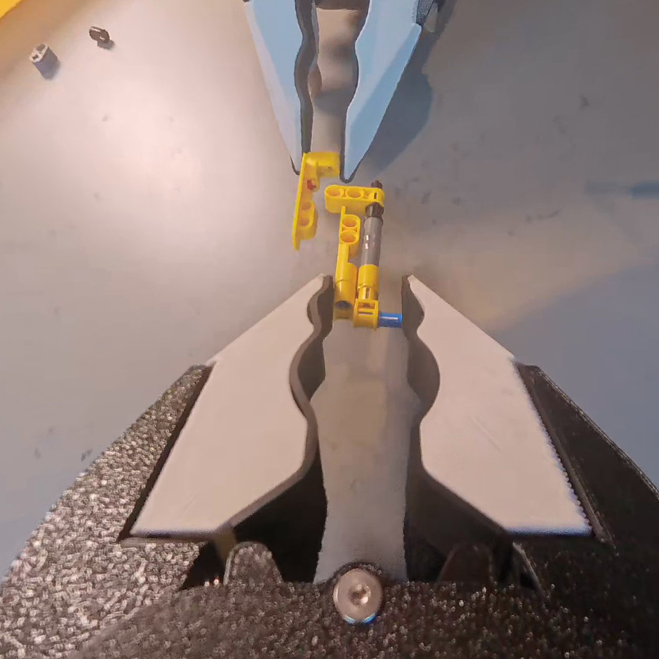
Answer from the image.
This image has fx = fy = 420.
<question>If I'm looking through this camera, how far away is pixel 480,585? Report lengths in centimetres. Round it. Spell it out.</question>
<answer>five centimetres</answer>
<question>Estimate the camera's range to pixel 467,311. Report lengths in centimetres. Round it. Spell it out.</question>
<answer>seventeen centimetres</answer>
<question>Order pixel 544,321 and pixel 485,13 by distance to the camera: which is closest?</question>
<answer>pixel 544,321</answer>
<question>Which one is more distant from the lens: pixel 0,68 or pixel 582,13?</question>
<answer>pixel 0,68</answer>
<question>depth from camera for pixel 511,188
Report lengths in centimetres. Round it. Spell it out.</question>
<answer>nineteen centimetres</answer>
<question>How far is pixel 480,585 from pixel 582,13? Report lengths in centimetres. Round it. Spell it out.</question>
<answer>twenty-nine centimetres</answer>
